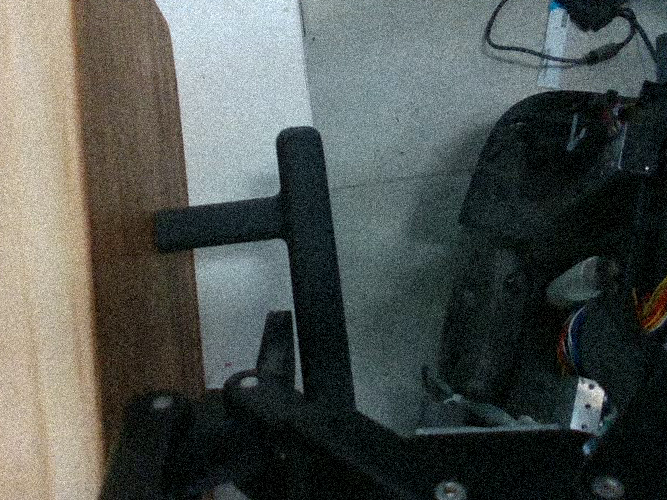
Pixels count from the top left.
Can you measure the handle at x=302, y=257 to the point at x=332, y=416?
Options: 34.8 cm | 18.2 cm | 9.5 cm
9.5 cm
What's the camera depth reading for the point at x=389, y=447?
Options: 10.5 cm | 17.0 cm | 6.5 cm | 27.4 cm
10.5 cm
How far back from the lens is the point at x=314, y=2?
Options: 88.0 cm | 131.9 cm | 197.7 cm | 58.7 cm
88.0 cm
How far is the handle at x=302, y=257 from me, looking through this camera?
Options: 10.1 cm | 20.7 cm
20.7 cm
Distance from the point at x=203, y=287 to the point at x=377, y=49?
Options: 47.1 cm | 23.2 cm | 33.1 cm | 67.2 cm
67.2 cm
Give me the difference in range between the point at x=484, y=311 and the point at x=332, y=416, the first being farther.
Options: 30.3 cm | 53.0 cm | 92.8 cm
53.0 cm
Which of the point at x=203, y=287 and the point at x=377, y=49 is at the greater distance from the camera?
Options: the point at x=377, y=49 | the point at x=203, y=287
the point at x=377, y=49
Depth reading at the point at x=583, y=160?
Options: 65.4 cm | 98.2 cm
65.4 cm
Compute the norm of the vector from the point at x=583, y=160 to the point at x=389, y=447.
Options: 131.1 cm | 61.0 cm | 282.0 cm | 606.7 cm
61.0 cm
